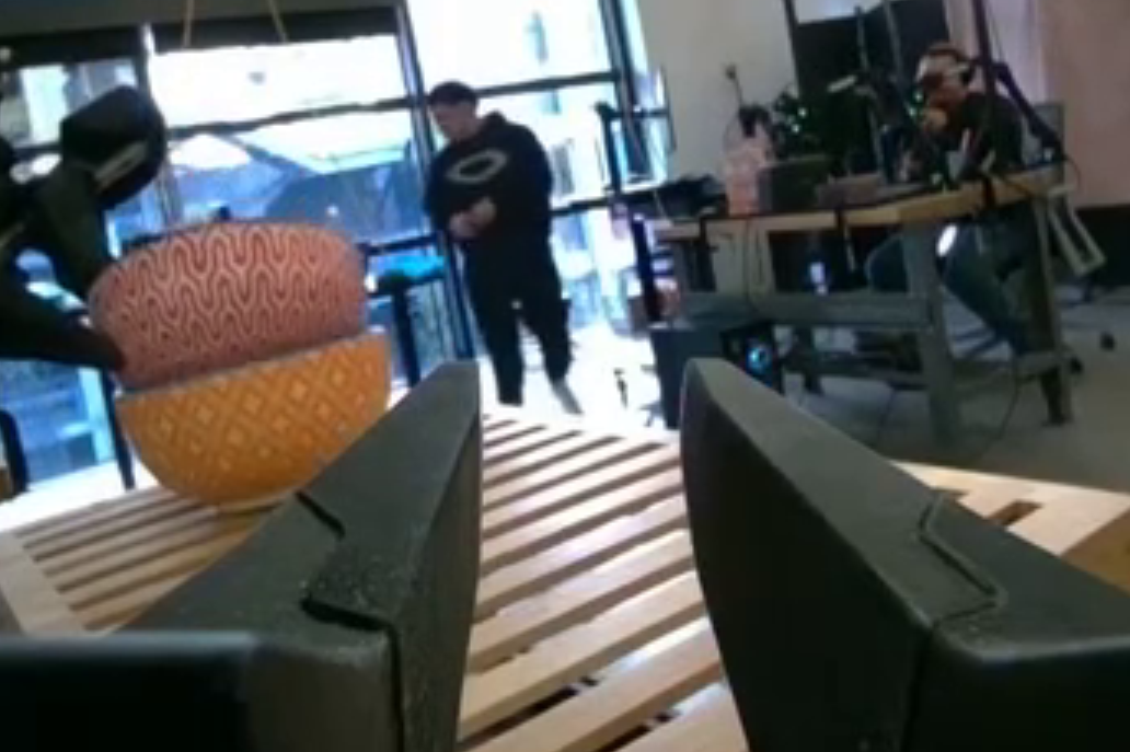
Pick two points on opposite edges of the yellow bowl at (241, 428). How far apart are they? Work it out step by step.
Physical span: about 10.1 cm
Edge pixels: (143, 460), (385, 398)
Apparent span = sqrt((385 - 143)^2 + (460 - 398)^2) = 250 px
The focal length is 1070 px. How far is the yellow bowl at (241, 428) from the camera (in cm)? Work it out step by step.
Distance = focal length * physical span / apparent span = 1070 * 10.1 / 250 = 43.2 cm
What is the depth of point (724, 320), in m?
3.35
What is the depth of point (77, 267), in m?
0.43
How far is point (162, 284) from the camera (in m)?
0.43
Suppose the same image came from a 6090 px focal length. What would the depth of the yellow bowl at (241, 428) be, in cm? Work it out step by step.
Distance = focal length * physical span / apparent span = 6090 * 10.1 / 250 = 246.0 cm
